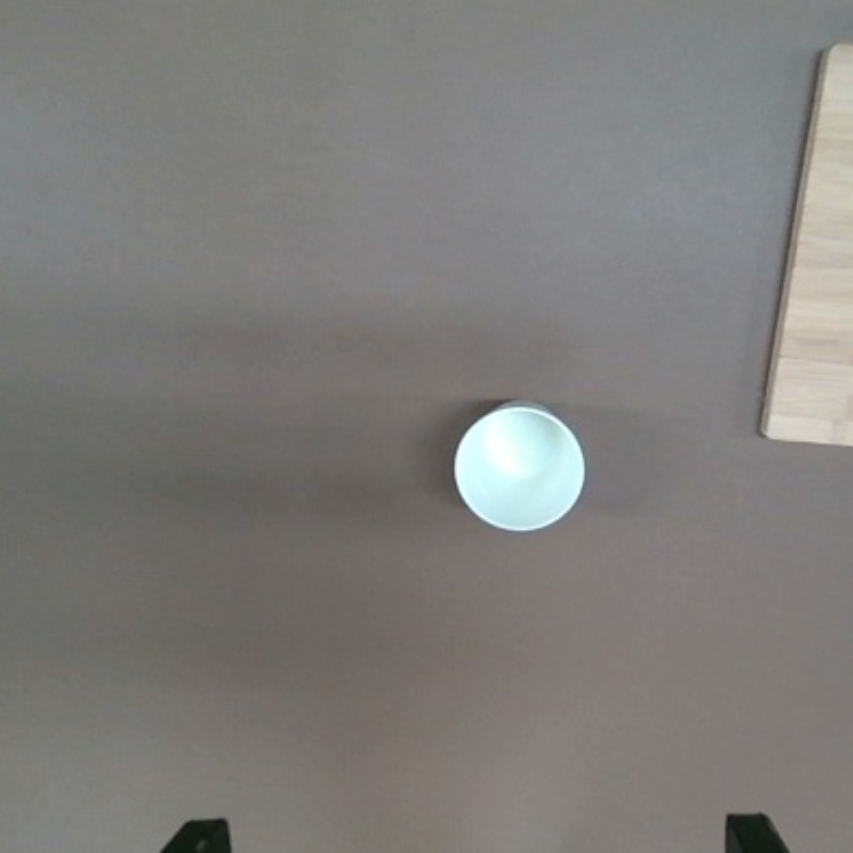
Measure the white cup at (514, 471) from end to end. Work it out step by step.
Real span ≈ 8.0 cm
Opposite edges: (467, 504), (573, 433)
Apparent span = √((573 - 467)² + (504 - 433)²) = 128 px
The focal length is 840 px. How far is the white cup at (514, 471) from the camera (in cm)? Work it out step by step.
Distance = focal length · real span / apparent span = 840 · 8.0 / 128 = 52.5 cm
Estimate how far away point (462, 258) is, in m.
0.538
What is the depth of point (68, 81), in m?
0.506
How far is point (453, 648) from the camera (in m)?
0.623
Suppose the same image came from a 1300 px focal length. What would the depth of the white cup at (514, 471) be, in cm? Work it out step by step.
Distance = focal length · real span / apparent span = 1300 · 8.0 / 128 = 81.2 cm
